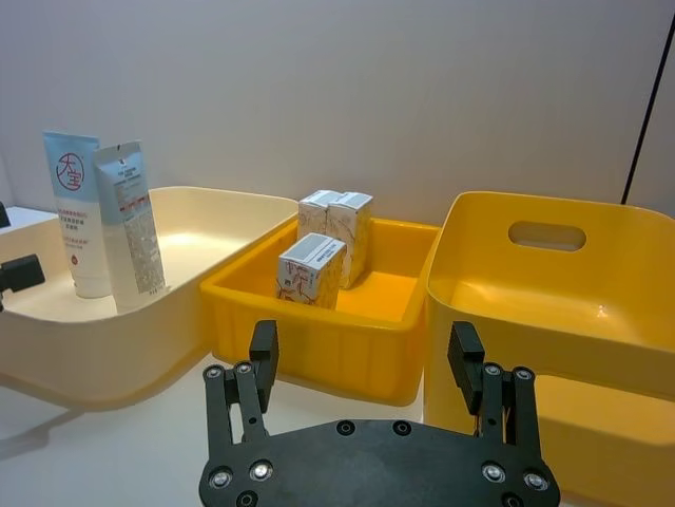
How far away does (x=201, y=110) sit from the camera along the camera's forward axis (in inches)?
22.56

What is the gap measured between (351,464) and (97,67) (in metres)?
0.70

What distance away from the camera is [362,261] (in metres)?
0.51

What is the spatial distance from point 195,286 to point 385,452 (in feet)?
0.86

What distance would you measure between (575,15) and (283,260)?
0.36 meters

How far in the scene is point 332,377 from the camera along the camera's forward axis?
33.1cm

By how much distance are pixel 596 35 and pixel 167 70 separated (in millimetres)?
517

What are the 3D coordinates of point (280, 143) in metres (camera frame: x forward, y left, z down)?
(0.548, 0.078, -0.146)

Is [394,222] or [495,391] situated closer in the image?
[495,391]

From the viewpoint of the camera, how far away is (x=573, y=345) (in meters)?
0.21

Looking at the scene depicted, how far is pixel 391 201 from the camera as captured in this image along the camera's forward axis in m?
0.52

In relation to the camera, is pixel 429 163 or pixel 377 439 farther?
pixel 429 163

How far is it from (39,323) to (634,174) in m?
0.54

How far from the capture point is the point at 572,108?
41.7 cm

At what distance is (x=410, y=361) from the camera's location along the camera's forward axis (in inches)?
12.21

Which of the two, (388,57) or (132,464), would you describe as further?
(388,57)

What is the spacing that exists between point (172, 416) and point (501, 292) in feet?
1.21

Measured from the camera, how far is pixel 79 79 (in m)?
0.63

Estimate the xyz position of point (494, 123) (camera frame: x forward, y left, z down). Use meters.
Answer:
(0.448, -0.168, -0.141)

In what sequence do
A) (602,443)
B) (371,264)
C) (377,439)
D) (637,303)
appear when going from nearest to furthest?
1. (377,439)
2. (602,443)
3. (637,303)
4. (371,264)

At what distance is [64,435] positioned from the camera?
11.30 inches

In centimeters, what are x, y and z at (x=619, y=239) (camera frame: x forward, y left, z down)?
(43.4, -29.6, -1.5)

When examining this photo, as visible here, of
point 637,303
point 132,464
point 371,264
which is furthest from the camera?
point 371,264
